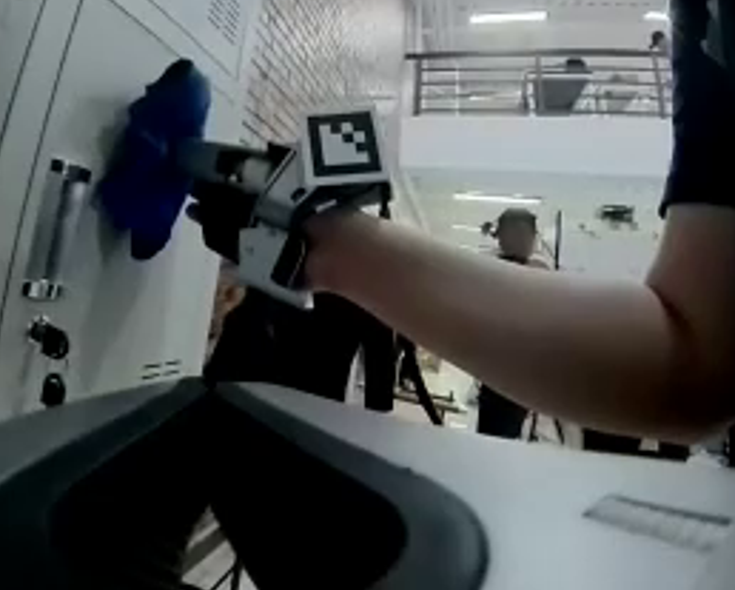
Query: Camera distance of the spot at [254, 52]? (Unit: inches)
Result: Close to 52.6in.
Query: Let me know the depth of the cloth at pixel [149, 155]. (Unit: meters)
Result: Somewhere near 0.308m.
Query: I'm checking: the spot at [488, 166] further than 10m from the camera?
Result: no
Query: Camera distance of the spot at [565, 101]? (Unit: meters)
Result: Around 4.738m.
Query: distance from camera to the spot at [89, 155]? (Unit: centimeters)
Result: It's 26.9cm away.
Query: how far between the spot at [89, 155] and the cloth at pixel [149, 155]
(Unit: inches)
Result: Close to 2.1in.
